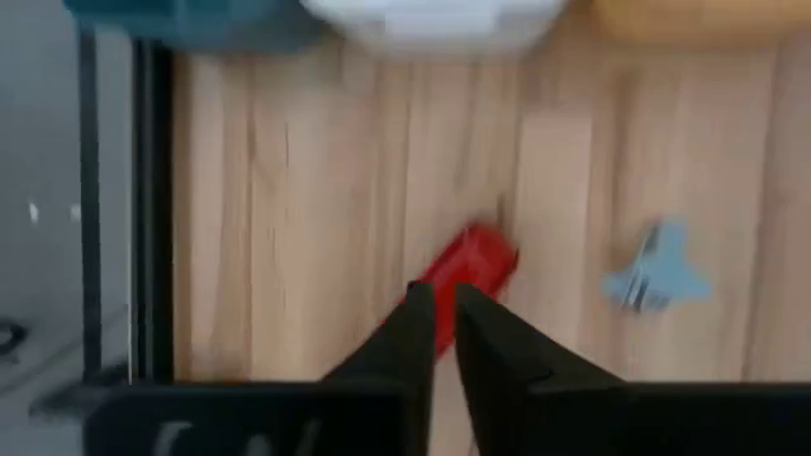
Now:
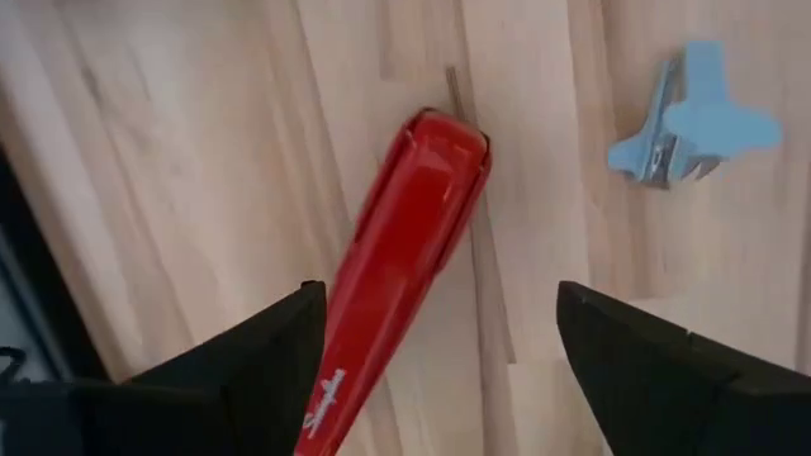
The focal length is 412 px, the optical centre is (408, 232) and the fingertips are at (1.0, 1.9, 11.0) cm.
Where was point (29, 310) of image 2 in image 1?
[143, 282]
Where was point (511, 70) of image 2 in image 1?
[543, 207]
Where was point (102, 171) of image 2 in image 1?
[233, 198]
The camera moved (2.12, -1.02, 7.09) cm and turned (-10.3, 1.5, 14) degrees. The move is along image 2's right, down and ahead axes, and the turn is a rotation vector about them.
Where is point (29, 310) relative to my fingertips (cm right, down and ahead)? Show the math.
Same point in image 1: (143, 282)
Lens distortion: small
Corrected for the turn = (143, 282) rotated by (10.3, -1.5, -14) degrees = (144, 272)
Parallax in x = 144 − 29 = 115 px
Pixels from centre = 144 − 408 = -264 px
Depth = (focal length × move right − pixels from centre × move ahead) ÷ parallax = (412 × 2.12 − (-264) × 7.09) ÷ 115 = (873.44 − (-1871.76)) ÷ 115 = 2745.2 ÷ 115 = 23.9 cm
Right of the camera ≈ -22.3 cm
Down from the camera ≈ 4.6 cm
From the fingertips = (right, down, depth) − fingertips = (-22.3, 4.6, 23.9) − (1.0, 1.9, 11.0) = (-23.3, 2.7, 12.9) cm
Between the fingers? no
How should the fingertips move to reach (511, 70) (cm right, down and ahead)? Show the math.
Same point in image 1: (543, 207)
Lens distortion: small
Corrected for the turn = (543, 207) rotated by (10.3, -1.5, -14) degrees = (516, 100)
Parallax in y = 100 − 70 = 30 px
Pixels from centre = 100 − 232 = -132 px
Depth = (focal length × move down − pixels from centre × move ahead) ÷ parallax = (412 × (-1.02) − (-132) × 7.09) ÷ 30 = (-420.24 − (-935.88)) ÷ 30 = 515.64 ÷ 30 = 17.2 cm
Right of the camera = (x − centre x) × depth ÷ focal length = (511 − 408) × 17.2 ÷ 412 = 4.3 cm
Down from the camera = (y − centre y) × depth ÷ focal length = (70 − 232) × 17.2 ÷ 412 = -6.8 cm
From the fingertips = (right, down, depth) − fingertips = (4.3, -6.8, 17.2) − (1.0, 1.9, 11.0) = (3.3, -8.7, 6.2) cm
Between the fingers? no
